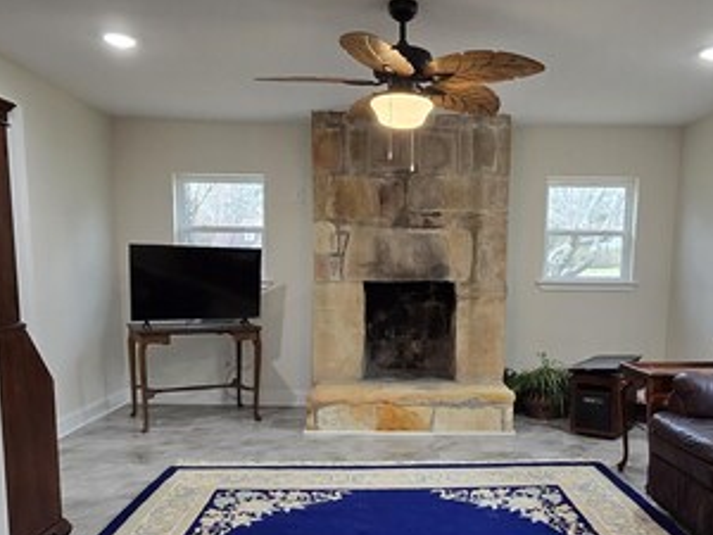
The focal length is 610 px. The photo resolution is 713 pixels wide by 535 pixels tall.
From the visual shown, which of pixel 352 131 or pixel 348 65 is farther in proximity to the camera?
pixel 352 131

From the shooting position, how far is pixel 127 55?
4.02 m

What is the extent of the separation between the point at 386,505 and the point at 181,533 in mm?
1023

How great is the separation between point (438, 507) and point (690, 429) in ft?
4.25

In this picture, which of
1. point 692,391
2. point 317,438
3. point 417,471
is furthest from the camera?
point 317,438

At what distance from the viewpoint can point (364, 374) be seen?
17.4 ft

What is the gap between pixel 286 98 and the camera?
4.85 metres

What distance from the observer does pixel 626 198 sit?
562cm

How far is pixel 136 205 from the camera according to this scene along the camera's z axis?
5677 mm

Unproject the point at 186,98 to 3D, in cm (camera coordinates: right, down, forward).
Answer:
(-127, -123, 496)

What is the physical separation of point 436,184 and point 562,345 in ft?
6.36

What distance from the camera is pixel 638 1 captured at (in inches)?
120

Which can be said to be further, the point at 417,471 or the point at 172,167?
the point at 172,167

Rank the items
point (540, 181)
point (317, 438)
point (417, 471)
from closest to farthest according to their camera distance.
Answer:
point (417, 471), point (317, 438), point (540, 181)

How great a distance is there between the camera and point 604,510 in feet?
9.61

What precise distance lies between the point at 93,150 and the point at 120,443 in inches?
97.4

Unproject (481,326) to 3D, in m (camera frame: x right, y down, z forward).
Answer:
(1.08, 0.54, 5.12)

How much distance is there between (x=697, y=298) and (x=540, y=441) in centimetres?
200

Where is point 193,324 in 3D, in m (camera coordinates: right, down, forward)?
(-1.40, 0.54, 5.36)

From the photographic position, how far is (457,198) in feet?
17.0

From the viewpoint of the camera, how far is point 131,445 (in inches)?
168

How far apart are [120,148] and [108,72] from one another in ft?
4.58

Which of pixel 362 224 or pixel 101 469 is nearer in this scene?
pixel 101 469
